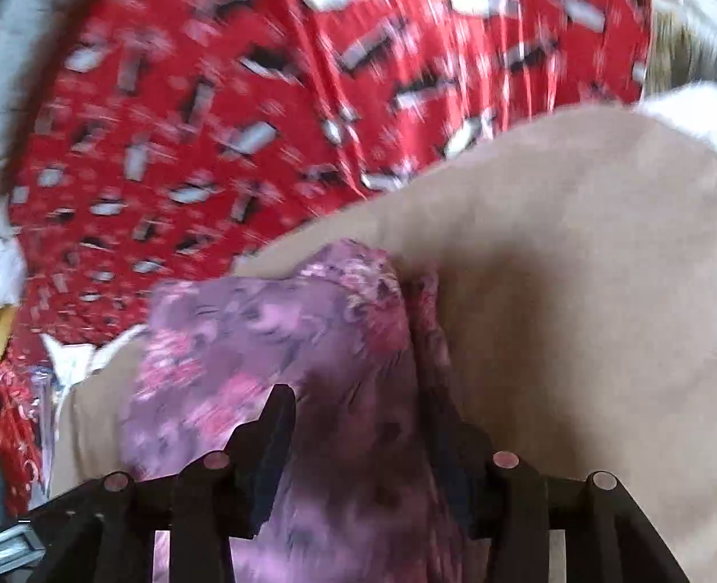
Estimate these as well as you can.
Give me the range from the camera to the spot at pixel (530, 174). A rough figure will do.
16 centimetres
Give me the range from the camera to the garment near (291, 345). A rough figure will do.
16 centimetres
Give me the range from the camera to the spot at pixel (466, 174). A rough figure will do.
19 centimetres
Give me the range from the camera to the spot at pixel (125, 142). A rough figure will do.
23 centimetres
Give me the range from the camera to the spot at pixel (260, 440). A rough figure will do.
9 centimetres
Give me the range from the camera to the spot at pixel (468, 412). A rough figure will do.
13 centimetres
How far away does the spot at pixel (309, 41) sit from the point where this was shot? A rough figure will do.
19 centimetres
